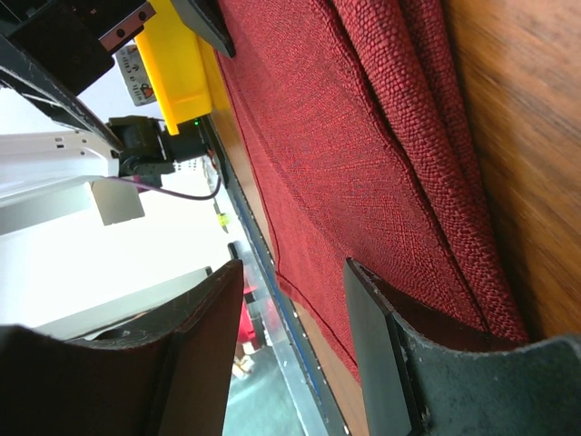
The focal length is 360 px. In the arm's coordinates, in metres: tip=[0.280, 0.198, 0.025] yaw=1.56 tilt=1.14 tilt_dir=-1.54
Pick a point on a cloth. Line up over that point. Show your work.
Cloth: pixel (346, 99)
Where the gripper would land: (344, 246)
Error right in the picture ≈ -0.009 m
Error up in the picture ≈ 0.068 m
Picture right, in the arm's axes = (cos(yaw), sin(yaw)) = (cos(1.56), sin(1.56)) = (0.011, 1.000)
Picture up, in the arm's axes = (-sin(yaw), cos(yaw)) = (-1.000, 0.011)
Move = error right × picture right + error up × picture up = -0.009 × (0.011, 1.000) + 0.068 × (-1.000, 0.011) = (-0.068, -0.008) m
New position = tip + move = (0.280, 0.198) + (-0.068, -0.008) = (0.212, 0.190) m
Length of the move = √((-0.068)² + (-0.008)²) = 0.068 m
Lined up already (within 0.02 m)? 0.068 ≥ 0.02, so no
